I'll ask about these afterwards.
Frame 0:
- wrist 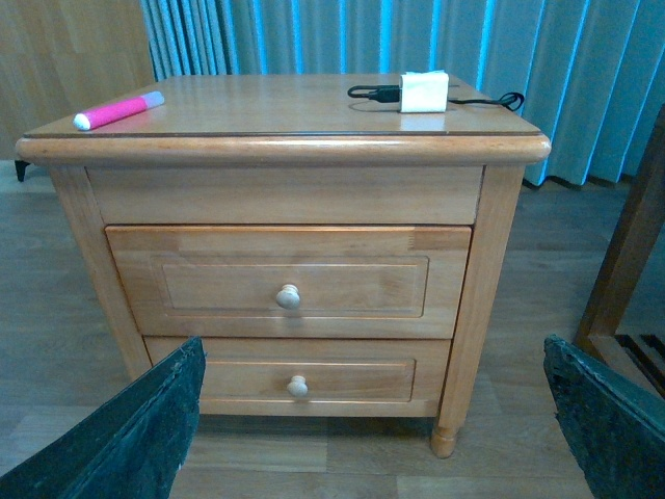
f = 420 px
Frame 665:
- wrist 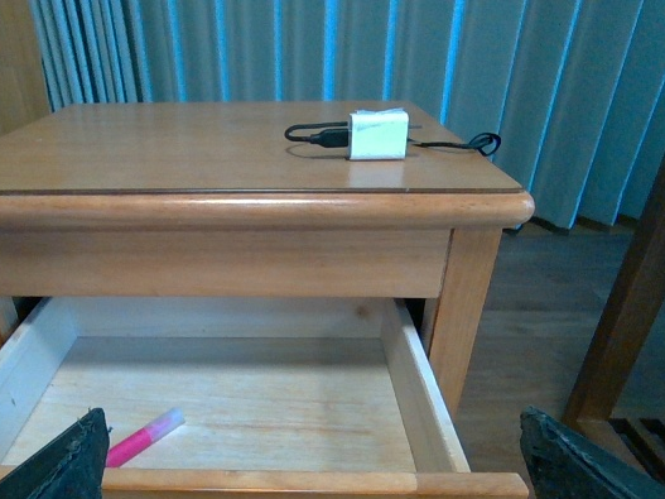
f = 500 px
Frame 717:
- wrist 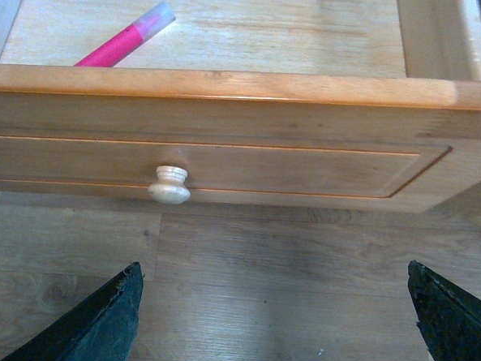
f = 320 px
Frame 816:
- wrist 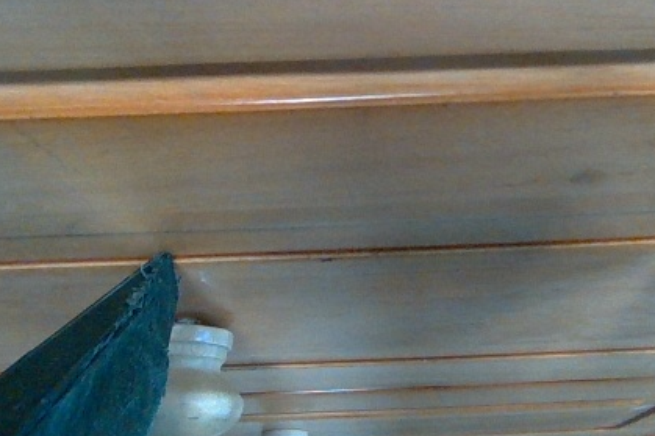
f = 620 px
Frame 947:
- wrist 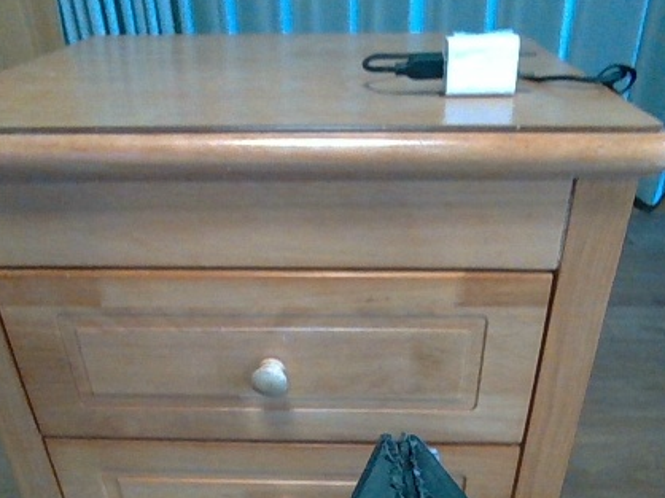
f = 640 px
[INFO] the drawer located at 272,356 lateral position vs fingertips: left 5 cm
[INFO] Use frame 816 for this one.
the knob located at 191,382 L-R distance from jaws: left 4 cm
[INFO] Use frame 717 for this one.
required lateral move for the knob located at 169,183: left
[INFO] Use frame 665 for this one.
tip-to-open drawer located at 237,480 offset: left 2 cm, down 13 cm, forward 10 cm
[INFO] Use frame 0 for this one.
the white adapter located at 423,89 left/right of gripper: right
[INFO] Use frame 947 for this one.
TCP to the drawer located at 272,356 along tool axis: 29 cm
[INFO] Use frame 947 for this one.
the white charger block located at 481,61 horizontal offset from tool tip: right 9 cm
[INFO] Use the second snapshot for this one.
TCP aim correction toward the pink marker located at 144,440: left 11 cm, down 23 cm
